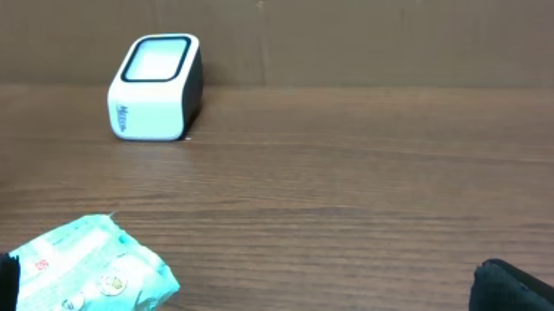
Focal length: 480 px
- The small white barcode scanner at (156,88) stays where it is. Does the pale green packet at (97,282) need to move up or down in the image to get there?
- up
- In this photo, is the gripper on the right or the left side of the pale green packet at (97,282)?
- right
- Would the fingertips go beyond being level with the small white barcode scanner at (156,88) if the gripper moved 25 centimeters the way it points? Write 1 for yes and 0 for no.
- 0
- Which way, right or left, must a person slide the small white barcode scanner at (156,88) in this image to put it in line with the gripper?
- right
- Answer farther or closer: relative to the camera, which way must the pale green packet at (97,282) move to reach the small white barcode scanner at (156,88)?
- farther
